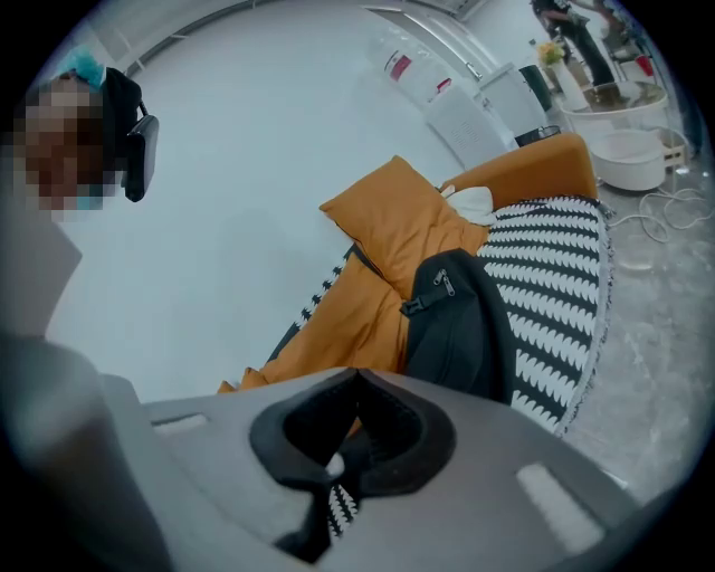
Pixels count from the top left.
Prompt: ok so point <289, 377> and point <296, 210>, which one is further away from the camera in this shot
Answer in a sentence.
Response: Between point <289, 377> and point <296, 210>, the object deeper in the scene is point <296, 210>.

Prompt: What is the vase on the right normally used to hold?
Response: Flowers

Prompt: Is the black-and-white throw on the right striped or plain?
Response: Striped

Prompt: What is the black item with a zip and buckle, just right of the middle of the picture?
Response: It looks like a black bag.

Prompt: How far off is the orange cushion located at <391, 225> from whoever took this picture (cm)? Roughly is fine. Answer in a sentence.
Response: Measured from the camera, the orange cushion located at <391, 225> is 55 cm away.

